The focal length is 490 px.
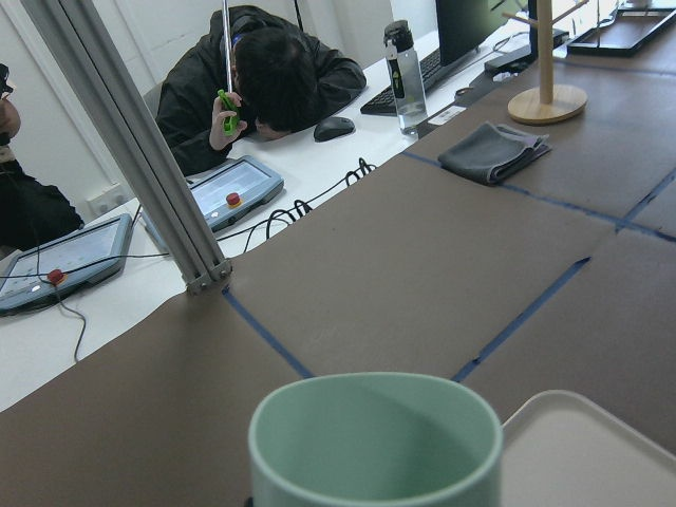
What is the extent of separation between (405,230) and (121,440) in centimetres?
45.2

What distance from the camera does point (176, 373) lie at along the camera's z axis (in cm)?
57.4

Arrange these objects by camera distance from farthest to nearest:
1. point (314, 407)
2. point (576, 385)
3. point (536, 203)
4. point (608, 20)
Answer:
point (608, 20) → point (536, 203) → point (576, 385) → point (314, 407)

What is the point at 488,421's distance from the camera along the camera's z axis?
0.525 feet

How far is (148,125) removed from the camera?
0.578 metres

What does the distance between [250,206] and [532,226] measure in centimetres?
60.9

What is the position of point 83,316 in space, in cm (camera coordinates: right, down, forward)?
(-47.0, 11.1, 90.7)

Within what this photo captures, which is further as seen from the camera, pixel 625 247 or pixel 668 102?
pixel 668 102

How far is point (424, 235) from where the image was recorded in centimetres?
70.4

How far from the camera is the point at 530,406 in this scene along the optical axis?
1.440 ft

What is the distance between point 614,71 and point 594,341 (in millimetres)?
856

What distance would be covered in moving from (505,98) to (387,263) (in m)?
0.617

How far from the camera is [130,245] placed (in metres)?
1.098

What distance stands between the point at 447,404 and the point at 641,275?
1.562 feet

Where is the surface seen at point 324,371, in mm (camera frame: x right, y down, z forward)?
(-15, 123, 527)

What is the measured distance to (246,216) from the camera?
1.060 meters

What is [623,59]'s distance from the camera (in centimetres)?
112.0

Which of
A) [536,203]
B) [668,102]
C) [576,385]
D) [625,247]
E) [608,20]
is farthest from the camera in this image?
[608,20]

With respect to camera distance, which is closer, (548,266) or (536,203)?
(548,266)

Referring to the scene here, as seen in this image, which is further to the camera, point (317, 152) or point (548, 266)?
point (317, 152)

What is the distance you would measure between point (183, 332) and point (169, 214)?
153 millimetres

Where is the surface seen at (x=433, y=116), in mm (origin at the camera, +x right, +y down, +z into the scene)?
(235, -346, 1215)

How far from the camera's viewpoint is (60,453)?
0.510m
